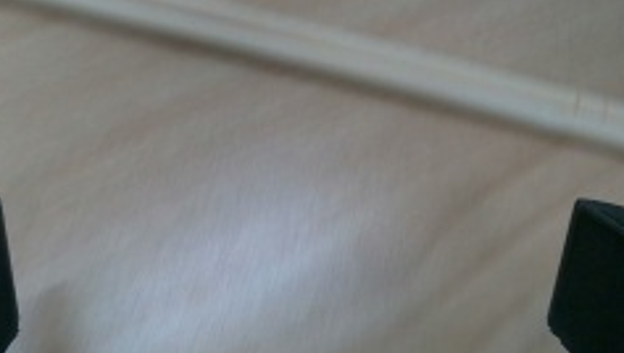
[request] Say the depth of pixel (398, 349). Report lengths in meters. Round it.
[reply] 0.11
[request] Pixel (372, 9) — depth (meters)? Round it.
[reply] 0.15
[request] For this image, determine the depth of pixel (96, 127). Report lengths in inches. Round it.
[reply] 5
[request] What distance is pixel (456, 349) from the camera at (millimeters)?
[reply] 115
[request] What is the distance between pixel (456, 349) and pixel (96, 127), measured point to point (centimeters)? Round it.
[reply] 9
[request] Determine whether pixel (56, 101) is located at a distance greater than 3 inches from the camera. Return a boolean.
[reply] true
